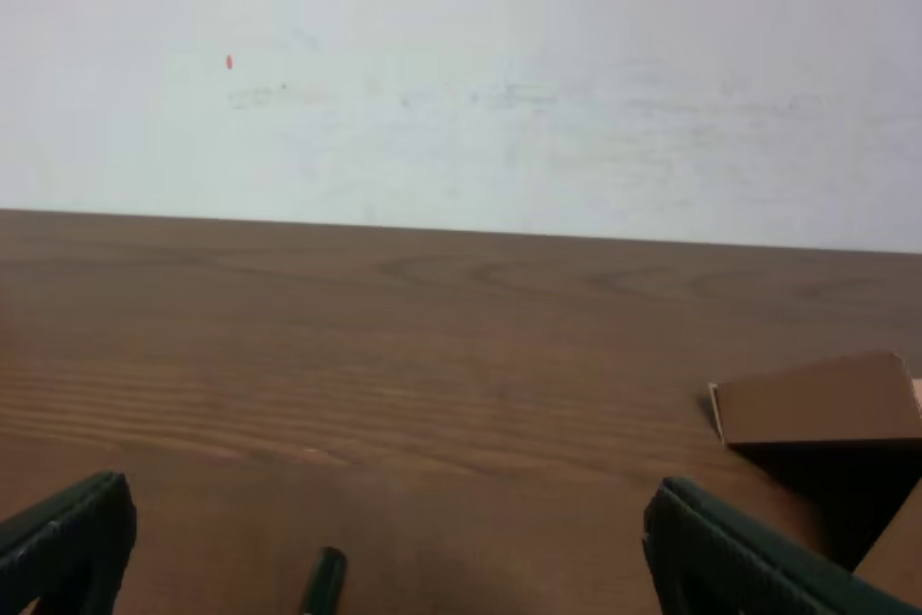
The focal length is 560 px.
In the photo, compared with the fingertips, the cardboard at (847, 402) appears higher.
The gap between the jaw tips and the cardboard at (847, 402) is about 26.7cm.
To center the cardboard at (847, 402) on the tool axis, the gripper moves 21.4cm right and 7.9cm down.
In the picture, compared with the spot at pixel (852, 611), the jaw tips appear higher.
